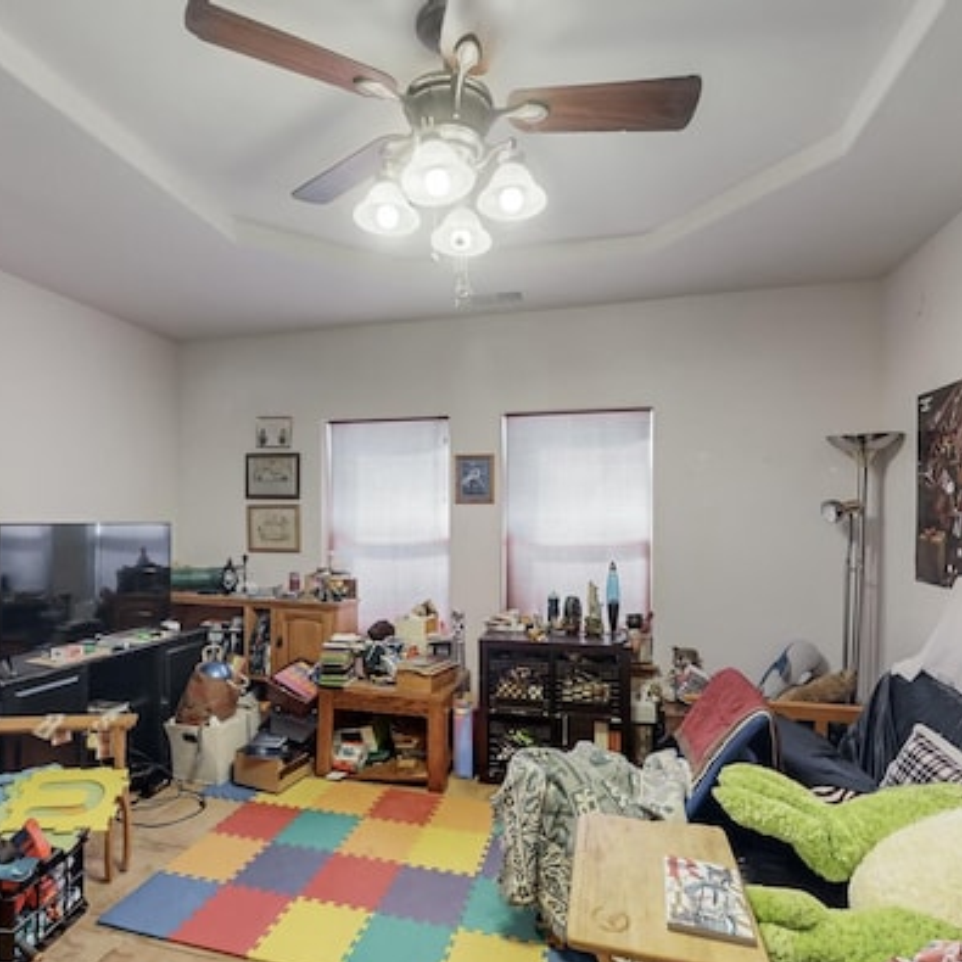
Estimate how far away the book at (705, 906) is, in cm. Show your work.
Opposite edges: (665, 920), (754, 921)
Physical span ≈ 19.1 cm
Span in the image = √((754 - 665)² + (921 - 920)²) = 89 px
Focal length ≈ 630 px
Distance = focal length × physical span / span in the image = 630 × 19.1 / 89 = 135.2 cm
